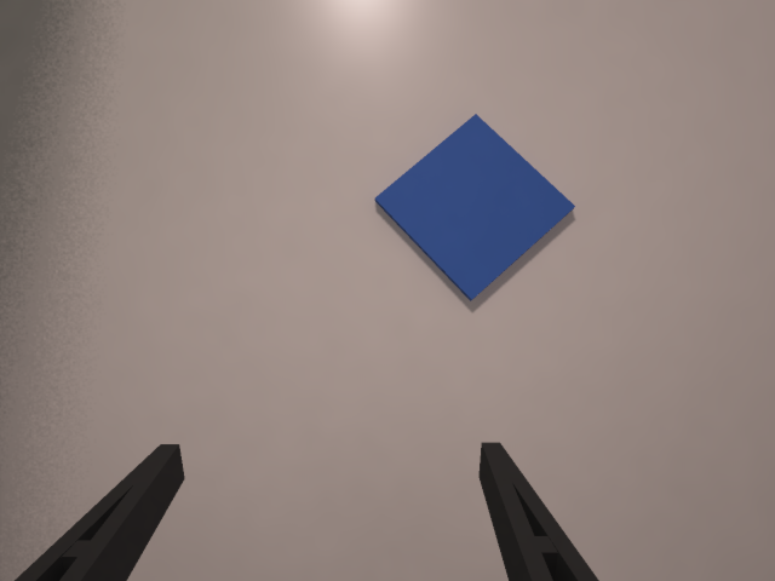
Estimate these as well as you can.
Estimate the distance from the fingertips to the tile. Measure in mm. 120 millimetres.
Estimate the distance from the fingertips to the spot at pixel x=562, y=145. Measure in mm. 159 millimetres.
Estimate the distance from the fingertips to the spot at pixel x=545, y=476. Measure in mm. 100 millimetres.
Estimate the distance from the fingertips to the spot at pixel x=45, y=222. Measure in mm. 177 millimetres.
